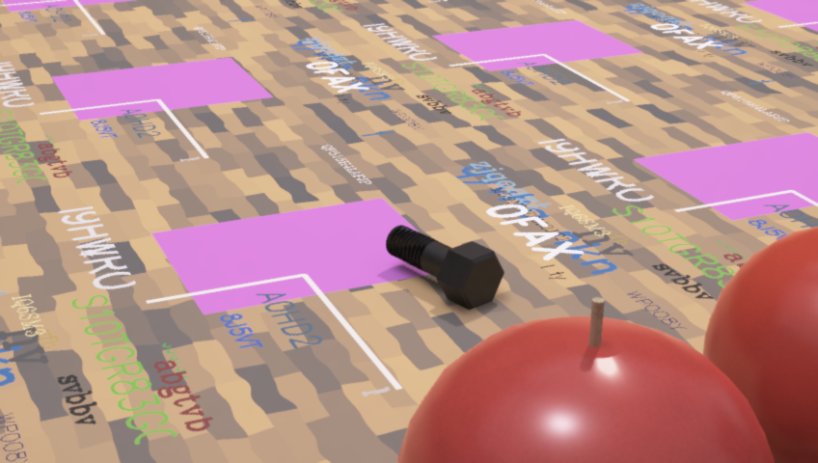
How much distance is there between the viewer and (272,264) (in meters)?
0.49

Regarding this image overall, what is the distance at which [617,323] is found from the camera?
29.1 cm

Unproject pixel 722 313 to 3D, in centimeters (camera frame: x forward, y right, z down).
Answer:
(34.6, 8.0, 2.1)

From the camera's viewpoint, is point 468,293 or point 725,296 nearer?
point 725,296

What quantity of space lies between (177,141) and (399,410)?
0.814ft

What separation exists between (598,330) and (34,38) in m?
0.55

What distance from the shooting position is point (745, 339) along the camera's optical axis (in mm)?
333

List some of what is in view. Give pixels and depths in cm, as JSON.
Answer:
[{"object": "bolt", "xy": [452, 268], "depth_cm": 45.4}]

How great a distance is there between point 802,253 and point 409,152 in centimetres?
27.8

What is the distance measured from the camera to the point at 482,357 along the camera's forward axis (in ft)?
0.93

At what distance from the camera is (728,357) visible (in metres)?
0.34

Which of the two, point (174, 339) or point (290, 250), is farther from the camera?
point (290, 250)

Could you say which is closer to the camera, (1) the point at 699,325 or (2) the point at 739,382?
(2) the point at 739,382

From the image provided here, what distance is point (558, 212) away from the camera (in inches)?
21.08

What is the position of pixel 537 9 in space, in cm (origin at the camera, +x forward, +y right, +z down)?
(82.5, 7.8, -13.5)

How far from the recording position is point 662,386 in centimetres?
26.8

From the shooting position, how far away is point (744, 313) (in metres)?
0.34

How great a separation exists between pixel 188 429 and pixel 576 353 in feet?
0.50
